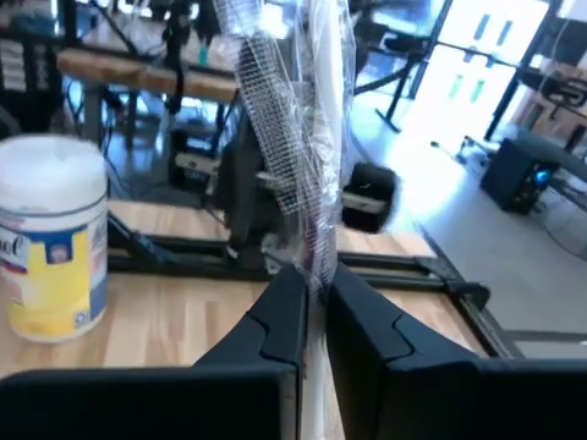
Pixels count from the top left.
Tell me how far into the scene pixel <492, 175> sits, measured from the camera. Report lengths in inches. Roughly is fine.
About 128in.
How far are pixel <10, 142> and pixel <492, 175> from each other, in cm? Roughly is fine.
About 344cm.
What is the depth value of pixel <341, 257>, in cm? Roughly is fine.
About 68cm.
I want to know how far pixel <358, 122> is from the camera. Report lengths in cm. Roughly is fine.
About 391cm.
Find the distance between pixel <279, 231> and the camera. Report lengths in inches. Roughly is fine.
About 23in.
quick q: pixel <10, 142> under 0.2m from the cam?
No.
